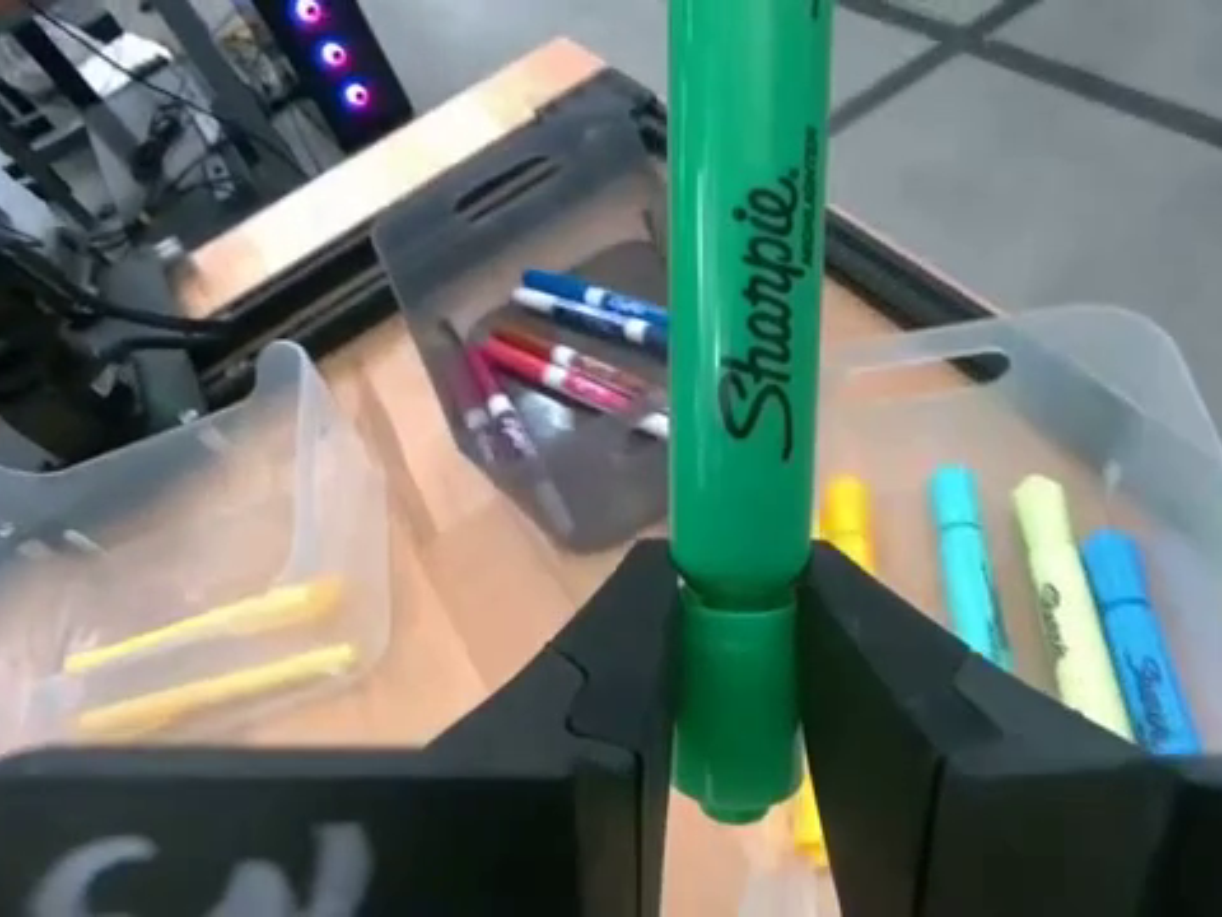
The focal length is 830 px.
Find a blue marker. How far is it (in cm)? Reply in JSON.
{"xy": [1146, 673], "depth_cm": 25.3}
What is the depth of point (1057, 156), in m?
1.613
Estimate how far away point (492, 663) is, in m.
0.338
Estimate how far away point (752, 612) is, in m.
0.095
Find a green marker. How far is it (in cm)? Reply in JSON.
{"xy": [749, 47], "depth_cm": 8.5}
